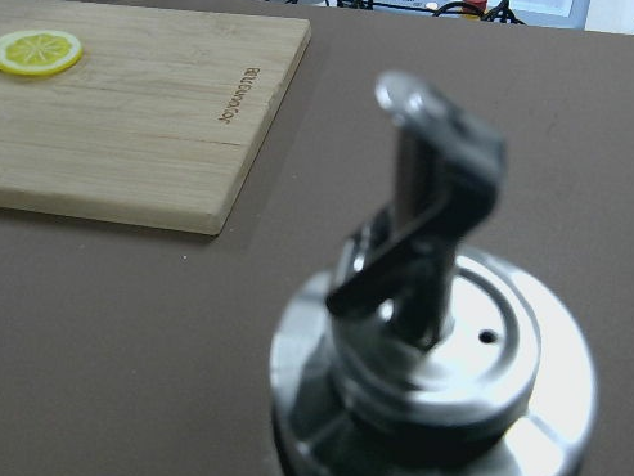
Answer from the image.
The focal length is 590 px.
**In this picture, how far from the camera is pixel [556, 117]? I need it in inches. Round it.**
16 inches from the camera.

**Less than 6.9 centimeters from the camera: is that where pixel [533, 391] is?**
No

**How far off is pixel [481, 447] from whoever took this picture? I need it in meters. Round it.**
Roughly 0.09 meters from the viewpoint.

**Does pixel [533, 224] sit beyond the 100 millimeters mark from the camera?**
Yes

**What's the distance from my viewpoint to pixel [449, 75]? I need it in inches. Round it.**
I'd estimate 18 inches.

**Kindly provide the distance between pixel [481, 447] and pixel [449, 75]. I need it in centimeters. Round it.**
Somewhere around 41 centimeters.

